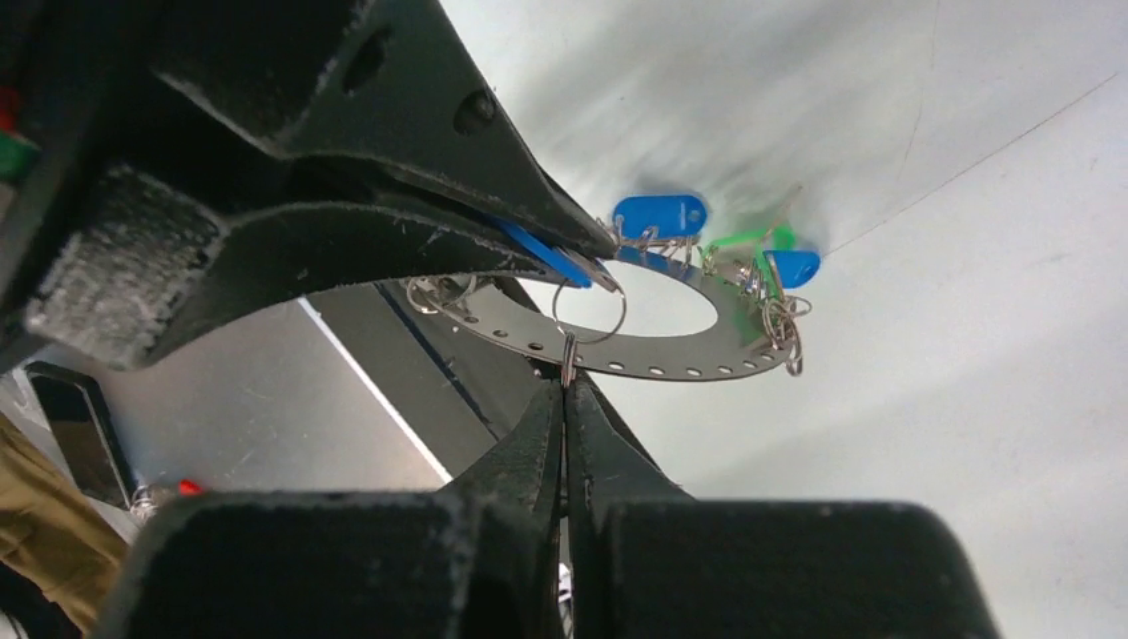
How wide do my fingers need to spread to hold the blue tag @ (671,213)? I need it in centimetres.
2.3 centimetres
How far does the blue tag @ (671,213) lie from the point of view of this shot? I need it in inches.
11.6 inches
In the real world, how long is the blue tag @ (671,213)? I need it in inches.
1.9 inches
